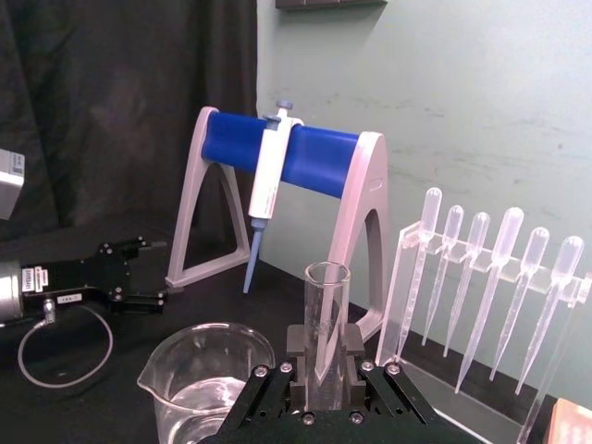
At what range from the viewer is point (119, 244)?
43.1cm

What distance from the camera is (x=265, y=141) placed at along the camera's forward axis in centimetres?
40.9

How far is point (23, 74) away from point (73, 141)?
13.6 cm

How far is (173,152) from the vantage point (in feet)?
2.804

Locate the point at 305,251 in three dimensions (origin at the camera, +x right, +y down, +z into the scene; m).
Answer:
(0.028, 0.078, 1.006)

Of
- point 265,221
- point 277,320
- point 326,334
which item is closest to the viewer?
point 326,334

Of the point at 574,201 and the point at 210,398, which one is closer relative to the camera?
the point at 210,398

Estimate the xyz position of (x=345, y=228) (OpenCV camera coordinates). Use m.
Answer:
(0.051, 0.006, 0.370)

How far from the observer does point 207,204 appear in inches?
38.92

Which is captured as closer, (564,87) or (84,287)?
(84,287)

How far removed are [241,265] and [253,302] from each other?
112 millimetres

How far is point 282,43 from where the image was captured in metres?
0.860

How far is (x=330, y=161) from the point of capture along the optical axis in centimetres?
39.7

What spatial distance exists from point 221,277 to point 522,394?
451 mm

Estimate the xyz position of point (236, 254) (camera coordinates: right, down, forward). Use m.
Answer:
(-0.110, 0.060, 0.678)

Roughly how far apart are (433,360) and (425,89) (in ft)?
1.619

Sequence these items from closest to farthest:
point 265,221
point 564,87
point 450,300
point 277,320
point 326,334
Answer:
point 326,334 < point 265,221 < point 277,320 < point 564,87 < point 450,300

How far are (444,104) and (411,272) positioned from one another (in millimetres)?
428

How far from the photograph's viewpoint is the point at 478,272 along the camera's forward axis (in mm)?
719

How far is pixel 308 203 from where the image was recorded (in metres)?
0.945

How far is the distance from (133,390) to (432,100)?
0.671 metres

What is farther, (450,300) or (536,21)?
(450,300)

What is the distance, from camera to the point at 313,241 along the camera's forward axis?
97.7 centimetres
